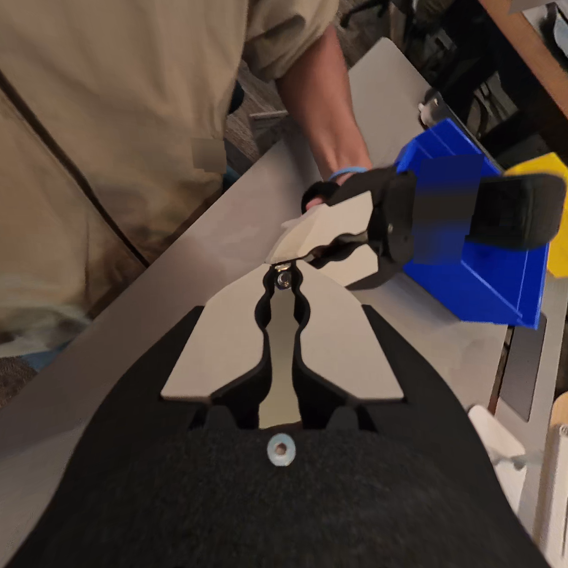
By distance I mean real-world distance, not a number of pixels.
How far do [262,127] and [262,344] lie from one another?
782mm

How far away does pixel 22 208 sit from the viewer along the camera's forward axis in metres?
0.200

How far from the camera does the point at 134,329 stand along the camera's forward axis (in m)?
0.262

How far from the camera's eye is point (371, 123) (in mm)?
462

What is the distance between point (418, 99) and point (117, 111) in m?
0.609

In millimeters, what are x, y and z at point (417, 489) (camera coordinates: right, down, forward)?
(25, 38, 44)

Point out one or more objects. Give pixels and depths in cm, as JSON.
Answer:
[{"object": "yellow bin", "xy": [559, 257], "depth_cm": 55.0}, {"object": "nut", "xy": [283, 280], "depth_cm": 14.8}, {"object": "grey table", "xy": [215, 239], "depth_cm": 31.2}]

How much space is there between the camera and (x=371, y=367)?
0.232 feet

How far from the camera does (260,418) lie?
29.1 centimetres

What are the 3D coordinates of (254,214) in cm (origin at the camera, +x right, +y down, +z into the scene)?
(-4.2, -9.8, 33.9)

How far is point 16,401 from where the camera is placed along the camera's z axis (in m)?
0.218

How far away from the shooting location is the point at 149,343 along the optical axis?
264 millimetres

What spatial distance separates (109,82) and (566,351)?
3044 mm

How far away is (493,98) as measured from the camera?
213.0cm

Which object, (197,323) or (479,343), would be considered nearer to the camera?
(197,323)

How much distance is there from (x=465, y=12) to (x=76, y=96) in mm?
862

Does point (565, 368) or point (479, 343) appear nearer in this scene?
point (479, 343)

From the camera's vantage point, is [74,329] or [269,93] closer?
[74,329]
